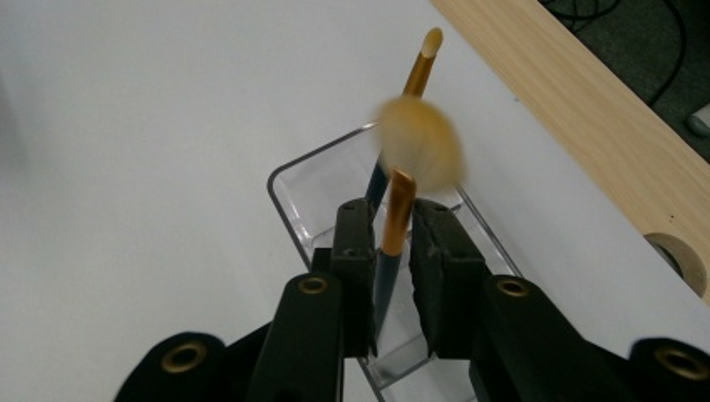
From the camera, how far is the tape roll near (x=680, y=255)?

The camera is 25.4 cm from the tape roll near (x=680, y=255).

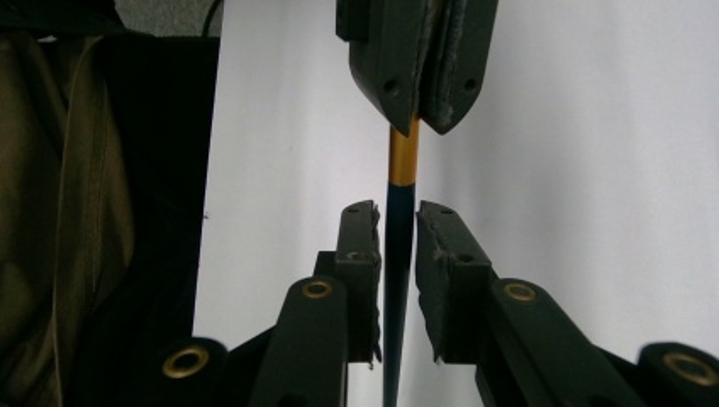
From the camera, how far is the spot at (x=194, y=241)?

The camera is 30.7 cm from the spot at (x=194, y=241).

